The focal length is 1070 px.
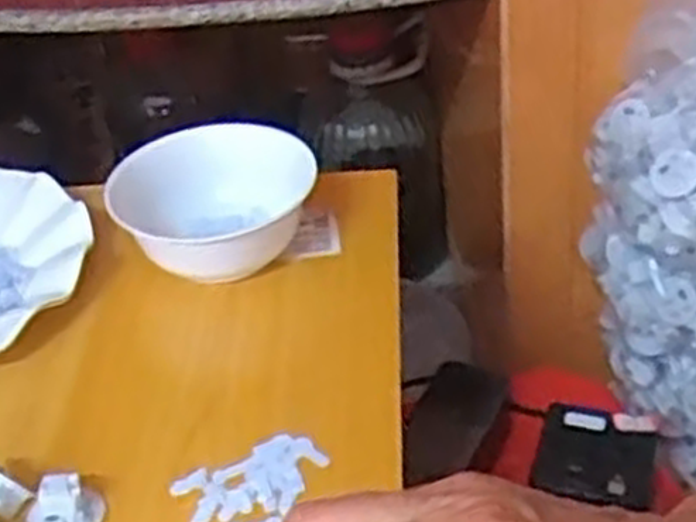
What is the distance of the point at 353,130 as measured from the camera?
116.3cm

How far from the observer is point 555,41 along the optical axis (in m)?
0.80

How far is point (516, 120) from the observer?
831 mm

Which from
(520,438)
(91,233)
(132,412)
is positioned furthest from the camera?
(520,438)

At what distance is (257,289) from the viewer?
0.60 metres

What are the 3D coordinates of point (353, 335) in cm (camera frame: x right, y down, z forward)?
(0.3, 3.9, 57.3)

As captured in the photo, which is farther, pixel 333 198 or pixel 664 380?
pixel 664 380

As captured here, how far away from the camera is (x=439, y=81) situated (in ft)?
3.70

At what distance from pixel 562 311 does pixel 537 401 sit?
0.15 m

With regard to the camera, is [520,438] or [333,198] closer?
[333,198]

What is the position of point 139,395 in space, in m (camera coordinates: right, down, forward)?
(-0.105, 0.067, 0.539)

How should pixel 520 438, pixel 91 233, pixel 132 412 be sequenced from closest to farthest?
pixel 132 412 → pixel 91 233 → pixel 520 438

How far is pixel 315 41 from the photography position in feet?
4.17

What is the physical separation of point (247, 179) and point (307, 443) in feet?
0.63

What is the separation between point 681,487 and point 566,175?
25.5cm

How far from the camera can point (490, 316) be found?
0.99 meters

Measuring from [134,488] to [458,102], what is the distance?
0.74 meters

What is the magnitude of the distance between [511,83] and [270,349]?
33.9 centimetres

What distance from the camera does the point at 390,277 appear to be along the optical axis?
596mm

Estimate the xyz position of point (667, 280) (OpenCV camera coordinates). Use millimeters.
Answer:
(215, 12, 737)

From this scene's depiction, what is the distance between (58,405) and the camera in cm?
53.3

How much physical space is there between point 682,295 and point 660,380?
0.09 m
